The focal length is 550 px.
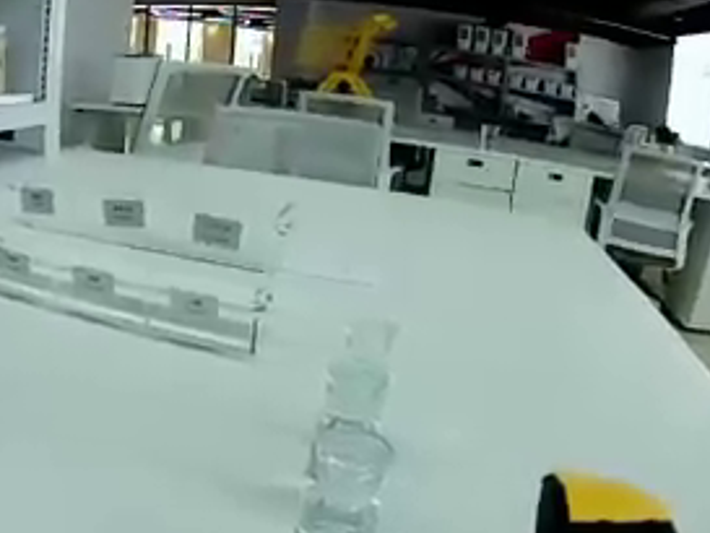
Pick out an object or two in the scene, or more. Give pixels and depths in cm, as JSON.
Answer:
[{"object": "rack", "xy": [128, 271], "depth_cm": 51.3}]

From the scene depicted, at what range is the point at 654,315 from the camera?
74.7 cm

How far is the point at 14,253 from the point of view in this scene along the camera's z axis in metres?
0.517

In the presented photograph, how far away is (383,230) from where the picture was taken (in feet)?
3.246

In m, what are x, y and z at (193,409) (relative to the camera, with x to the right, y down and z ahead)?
(-0.123, 0.115, 0.411)

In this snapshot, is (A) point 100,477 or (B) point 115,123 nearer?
(A) point 100,477

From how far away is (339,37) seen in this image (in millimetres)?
2760

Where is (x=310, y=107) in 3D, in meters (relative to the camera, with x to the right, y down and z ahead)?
(-0.189, -0.721, 2.429)

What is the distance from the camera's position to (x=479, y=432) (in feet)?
1.447

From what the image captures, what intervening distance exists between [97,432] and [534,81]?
582.4cm

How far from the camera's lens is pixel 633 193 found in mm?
2503

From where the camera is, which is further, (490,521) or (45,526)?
(490,521)

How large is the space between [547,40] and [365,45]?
139.51 inches

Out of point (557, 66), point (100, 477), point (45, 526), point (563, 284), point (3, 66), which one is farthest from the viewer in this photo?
point (557, 66)

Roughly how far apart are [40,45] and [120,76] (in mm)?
1782

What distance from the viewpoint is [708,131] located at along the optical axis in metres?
4.534

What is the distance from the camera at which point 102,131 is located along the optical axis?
279.8cm

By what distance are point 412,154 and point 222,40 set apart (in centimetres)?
325.0
